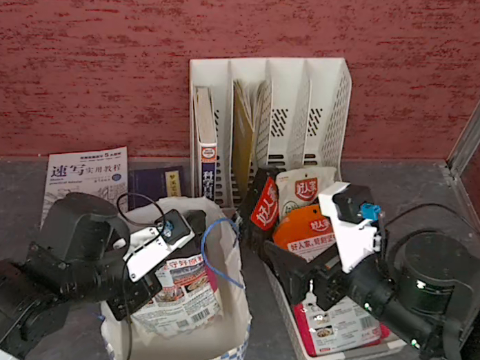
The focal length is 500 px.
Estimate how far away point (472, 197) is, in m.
1.228
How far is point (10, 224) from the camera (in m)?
1.128
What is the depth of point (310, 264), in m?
0.533
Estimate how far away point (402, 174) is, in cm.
121.7
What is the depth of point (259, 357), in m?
0.920
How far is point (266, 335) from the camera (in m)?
0.955
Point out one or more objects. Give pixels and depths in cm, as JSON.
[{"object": "blue white upright book", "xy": [207, 134], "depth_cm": 93.4}, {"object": "brown folders in organizer", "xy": [250, 119], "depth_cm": 98.6}, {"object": "dark blue book", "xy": [143, 185], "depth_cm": 117.1}]
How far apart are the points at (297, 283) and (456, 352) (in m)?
0.159
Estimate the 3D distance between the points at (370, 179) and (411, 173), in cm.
10.5
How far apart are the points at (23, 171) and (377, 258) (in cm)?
92.5
